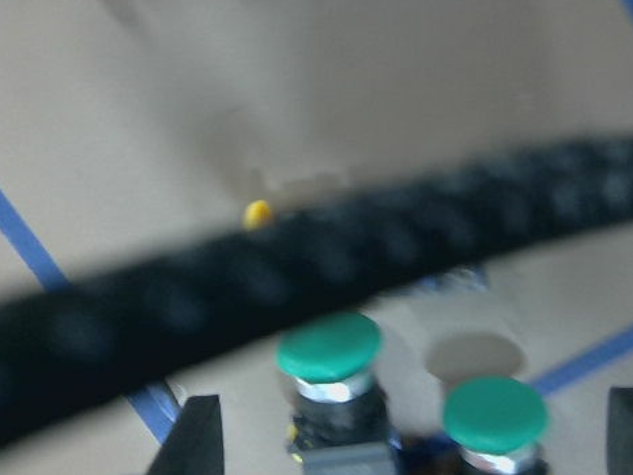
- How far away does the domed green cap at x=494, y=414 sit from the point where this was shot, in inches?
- 9 in.
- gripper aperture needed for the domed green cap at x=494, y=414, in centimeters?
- 4 cm.
